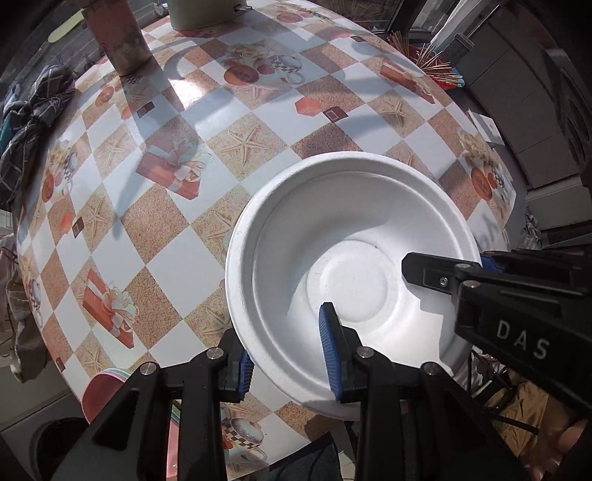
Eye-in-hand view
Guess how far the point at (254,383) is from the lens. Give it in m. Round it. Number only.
0.20
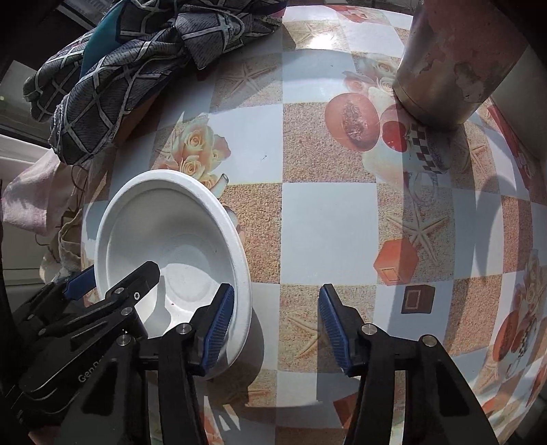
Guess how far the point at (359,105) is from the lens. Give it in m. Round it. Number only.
0.12
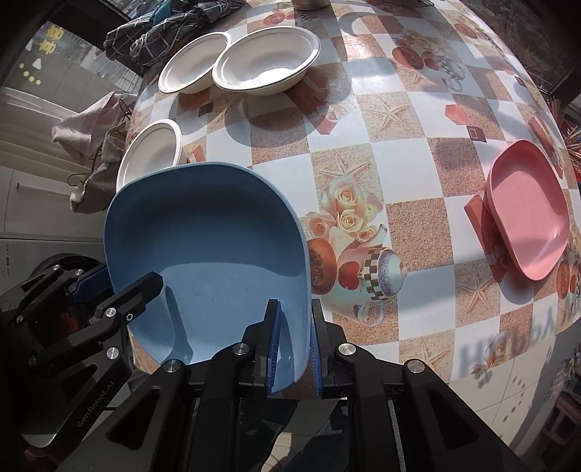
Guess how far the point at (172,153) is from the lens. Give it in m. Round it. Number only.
0.26
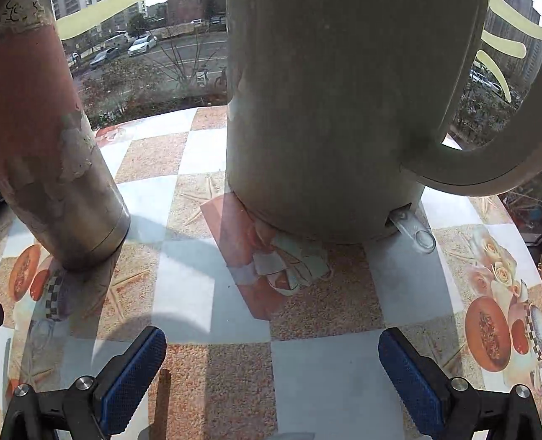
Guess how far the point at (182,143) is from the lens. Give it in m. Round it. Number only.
0.23
